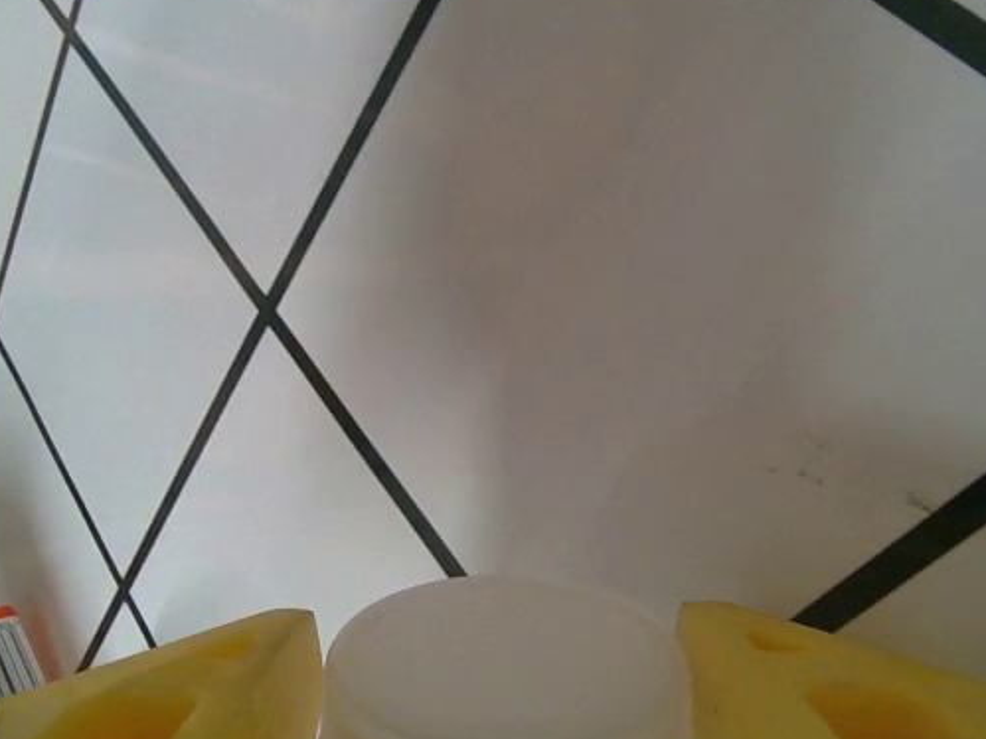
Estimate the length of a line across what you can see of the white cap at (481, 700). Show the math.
Physical size ≈ 4.1 cm
Endpoints: (327, 700), (688, 700)
Size in the image = 688 - 327 = 361 px
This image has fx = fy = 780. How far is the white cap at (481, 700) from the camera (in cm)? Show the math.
Depth = focal length * physical size / size in the image = 780 * 4.1 / 361 = 8.9 cm
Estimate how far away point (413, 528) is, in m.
0.133
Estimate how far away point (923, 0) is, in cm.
8.0
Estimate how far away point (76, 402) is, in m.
0.208
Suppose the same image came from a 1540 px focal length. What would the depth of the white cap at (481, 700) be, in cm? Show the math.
Depth = focal length * physical size / size in the image = 1540 * 4.1 / 361 = 17.5 cm
